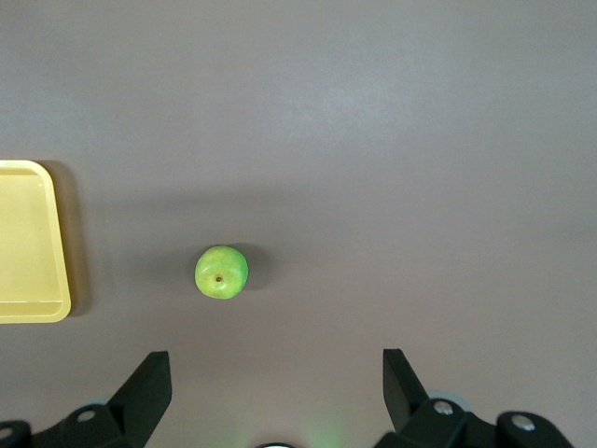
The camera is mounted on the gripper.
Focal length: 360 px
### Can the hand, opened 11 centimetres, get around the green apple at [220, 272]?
yes

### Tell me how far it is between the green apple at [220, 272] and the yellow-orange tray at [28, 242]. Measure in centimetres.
My estimate is 33.4 centimetres.

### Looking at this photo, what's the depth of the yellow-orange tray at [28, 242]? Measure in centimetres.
58.6 centimetres, roughly.

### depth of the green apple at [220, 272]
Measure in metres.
The green apple at [220, 272] sits about 0.536 metres away.

